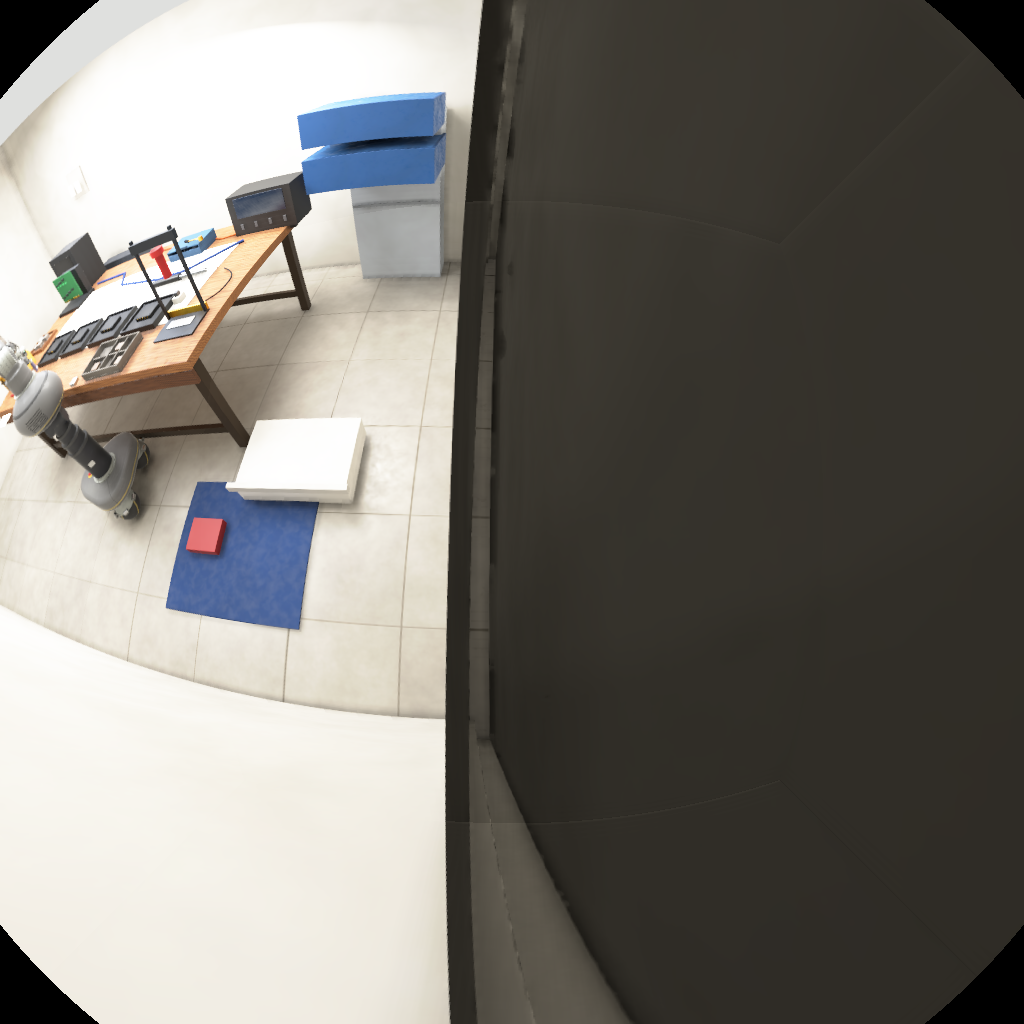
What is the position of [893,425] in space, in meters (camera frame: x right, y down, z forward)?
(0.075, -0.017, 0.051)

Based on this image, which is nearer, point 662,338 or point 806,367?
point 806,367

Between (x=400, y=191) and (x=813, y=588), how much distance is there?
9.437 ft

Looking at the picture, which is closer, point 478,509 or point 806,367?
point 806,367

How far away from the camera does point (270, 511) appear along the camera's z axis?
1.656 m

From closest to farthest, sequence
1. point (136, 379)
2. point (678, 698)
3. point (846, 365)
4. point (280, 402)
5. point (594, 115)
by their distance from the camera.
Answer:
point (846, 365)
point (678, 698)
point (594, 115)
point (136, 379)
point (280, 402)

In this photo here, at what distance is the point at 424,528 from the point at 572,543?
147.7 centimetres

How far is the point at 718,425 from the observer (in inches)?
4.61

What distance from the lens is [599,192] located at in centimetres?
22.2

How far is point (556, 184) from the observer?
1.220ft

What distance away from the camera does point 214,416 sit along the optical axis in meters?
1.865

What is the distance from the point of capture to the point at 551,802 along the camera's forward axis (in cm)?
31.5

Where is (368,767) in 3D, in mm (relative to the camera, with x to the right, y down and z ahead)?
(-212, 378, 475)

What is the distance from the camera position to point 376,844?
0.214 metres

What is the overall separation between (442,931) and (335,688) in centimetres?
152.4

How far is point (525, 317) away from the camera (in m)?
0.661

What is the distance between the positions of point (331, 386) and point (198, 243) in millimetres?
1330

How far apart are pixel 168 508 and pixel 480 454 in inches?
69.66

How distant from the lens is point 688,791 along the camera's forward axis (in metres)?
0.110

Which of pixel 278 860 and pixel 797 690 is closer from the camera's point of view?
pixel 797 690

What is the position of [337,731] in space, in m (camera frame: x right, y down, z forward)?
(-0.422, 0.531, 0.793)

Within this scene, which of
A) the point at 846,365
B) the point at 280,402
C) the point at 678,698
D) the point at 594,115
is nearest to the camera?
the point at 846,365

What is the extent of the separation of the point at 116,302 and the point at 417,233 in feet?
6.859
